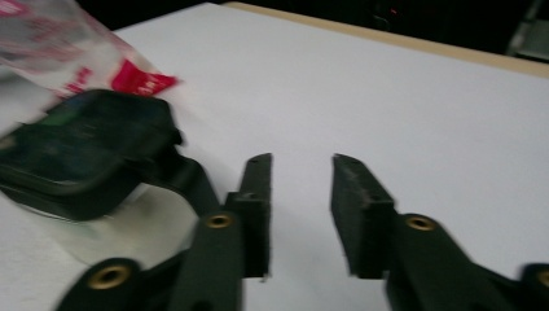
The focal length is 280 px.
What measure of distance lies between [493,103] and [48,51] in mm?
397

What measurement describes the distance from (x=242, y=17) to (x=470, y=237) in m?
0.487

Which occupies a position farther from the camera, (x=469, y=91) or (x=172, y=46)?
(x=172, y=46)

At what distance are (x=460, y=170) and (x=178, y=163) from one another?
0.201 m

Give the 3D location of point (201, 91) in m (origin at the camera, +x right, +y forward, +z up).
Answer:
(-0.085, 0.329, 0.075)

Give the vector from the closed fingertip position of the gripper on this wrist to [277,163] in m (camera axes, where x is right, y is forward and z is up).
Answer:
(-0.006, 0.122, -0.001)

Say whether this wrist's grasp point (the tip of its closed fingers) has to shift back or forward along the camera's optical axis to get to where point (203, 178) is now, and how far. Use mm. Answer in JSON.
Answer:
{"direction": "forward", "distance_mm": 29}

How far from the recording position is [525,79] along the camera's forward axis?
0.947 ft

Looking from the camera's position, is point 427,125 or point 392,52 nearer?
point 427,125

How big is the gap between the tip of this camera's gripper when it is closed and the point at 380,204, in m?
0.046

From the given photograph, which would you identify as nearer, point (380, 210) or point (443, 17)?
point (380, 210)

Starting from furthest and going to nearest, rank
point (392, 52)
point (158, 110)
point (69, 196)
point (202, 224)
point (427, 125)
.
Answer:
point (392, 52) → point (427, 125) → point (158, 110) → point (69, 196) → point (202, 224)

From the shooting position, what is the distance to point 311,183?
0.707 ft

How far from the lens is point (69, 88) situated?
249 mm

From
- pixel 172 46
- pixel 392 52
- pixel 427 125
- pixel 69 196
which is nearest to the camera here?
pixel 69 196

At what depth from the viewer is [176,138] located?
144 mm

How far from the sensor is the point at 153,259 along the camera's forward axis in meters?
0.175

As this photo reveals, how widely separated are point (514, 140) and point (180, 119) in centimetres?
29.9

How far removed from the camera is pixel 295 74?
1.113 ft

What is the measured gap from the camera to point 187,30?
1.607ft

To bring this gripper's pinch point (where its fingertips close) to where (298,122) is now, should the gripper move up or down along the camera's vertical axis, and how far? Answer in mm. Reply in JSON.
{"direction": "up", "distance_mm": 38}

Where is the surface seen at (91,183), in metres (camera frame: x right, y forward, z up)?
(-0.078, 0.119, -0.012)

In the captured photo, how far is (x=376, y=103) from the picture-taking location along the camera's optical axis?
28.2 cm

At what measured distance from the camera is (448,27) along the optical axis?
1348 millimetres

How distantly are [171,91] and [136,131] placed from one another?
21.3 centimetres

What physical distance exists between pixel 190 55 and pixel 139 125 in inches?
11.88

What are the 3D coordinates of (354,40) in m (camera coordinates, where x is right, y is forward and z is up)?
(0.112, 0.393, 0.160)
